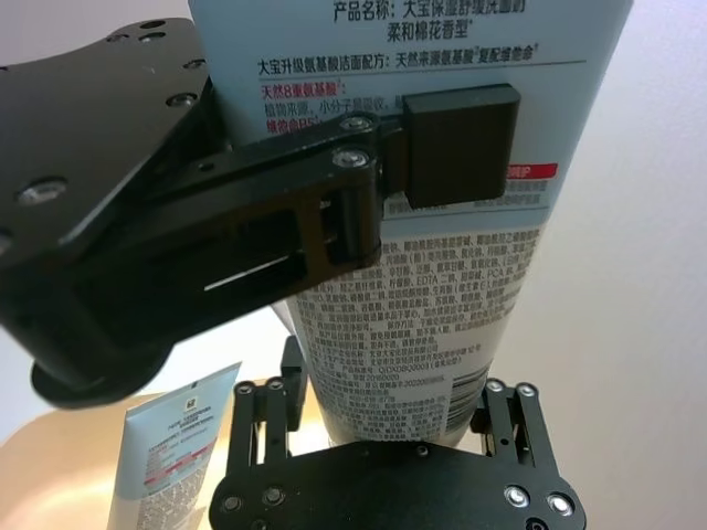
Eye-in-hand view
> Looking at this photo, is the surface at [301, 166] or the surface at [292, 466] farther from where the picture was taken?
the surface at [292, 466]
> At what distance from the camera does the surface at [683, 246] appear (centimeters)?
around 28.4 cm
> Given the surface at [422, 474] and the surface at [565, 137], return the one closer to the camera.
the surface at [565, 137]
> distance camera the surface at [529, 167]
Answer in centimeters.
around 7.8 cm
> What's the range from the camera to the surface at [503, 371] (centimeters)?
around 38.1 cm
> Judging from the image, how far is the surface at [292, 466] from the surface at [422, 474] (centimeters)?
around 3.5 cm
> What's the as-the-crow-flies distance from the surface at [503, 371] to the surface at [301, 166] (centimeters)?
around 36.3 cm
